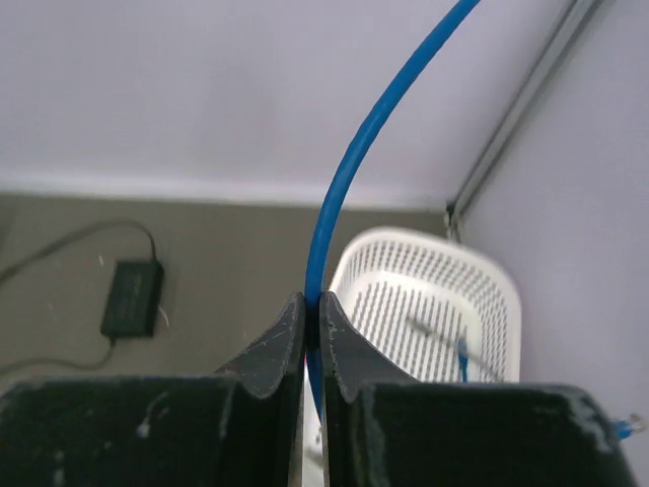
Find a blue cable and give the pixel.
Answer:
(335, 204)

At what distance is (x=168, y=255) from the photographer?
0.606 m

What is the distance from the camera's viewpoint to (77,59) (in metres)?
0.486

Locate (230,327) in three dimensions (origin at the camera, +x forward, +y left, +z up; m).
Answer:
(0.557, 0.131, -0.113)

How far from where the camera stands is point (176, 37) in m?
0.462

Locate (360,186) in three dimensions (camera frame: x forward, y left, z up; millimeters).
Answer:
(685, -62, 104)

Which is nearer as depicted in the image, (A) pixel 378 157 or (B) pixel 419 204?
(A) pixel 378 157

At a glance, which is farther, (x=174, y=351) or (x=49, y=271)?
(x=49, y=271)

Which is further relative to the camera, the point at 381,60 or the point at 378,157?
the point at 378,157

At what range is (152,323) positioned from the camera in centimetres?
53.9

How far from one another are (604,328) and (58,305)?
663mm

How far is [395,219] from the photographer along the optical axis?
68.0 centimetres

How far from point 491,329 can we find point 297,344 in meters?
0.514

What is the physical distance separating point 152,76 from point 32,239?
1.049ft

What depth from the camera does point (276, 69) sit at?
0.499m

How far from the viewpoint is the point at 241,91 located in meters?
0.526

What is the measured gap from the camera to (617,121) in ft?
1.205

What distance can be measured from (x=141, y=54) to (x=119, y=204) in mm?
260
